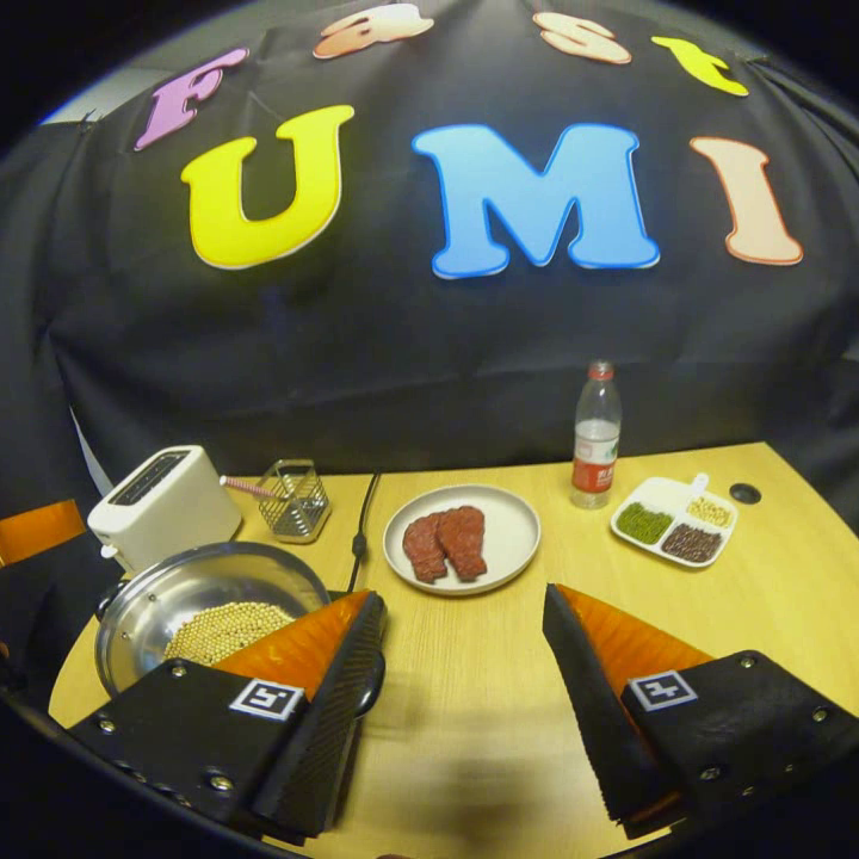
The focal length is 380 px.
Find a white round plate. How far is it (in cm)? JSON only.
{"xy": [510, 544], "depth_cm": 48.2}
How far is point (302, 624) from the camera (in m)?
0.114
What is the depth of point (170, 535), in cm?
37.6
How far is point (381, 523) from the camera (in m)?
0.562
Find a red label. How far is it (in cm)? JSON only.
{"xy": [594, 475], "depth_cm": 49.8}
